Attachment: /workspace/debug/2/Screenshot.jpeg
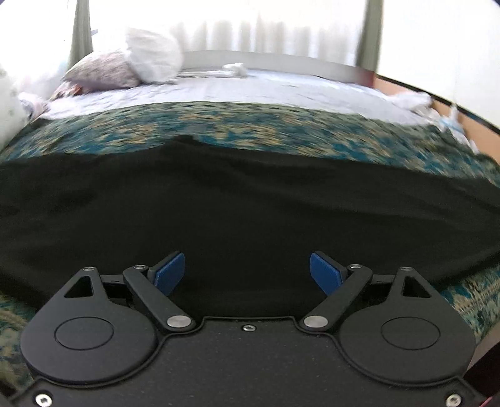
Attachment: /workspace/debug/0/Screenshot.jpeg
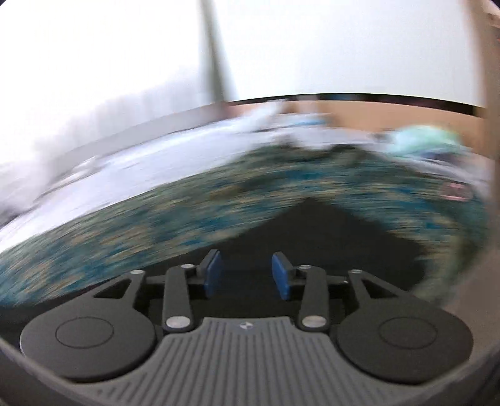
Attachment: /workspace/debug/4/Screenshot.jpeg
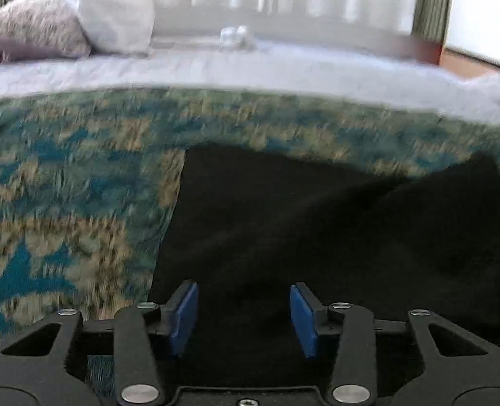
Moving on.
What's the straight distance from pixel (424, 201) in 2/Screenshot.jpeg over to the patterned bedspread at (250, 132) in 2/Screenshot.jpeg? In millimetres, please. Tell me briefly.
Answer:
Around 312 mm, point to point.
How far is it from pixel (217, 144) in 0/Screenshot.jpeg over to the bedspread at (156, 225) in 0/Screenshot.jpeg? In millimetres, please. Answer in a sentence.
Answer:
I get 559 mm.
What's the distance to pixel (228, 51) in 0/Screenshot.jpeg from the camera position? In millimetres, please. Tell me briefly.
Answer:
1392 mm from the camera.
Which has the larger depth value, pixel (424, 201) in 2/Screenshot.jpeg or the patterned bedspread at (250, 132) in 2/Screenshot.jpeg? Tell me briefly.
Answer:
Farther: the patterned bedspread at (250, 132) in 2/Screenshot.jpeg
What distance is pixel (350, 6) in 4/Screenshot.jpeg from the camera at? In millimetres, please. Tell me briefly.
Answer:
Close to 1546 mm.
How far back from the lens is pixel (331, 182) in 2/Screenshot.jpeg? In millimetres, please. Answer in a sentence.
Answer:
I'd say 267 mm.
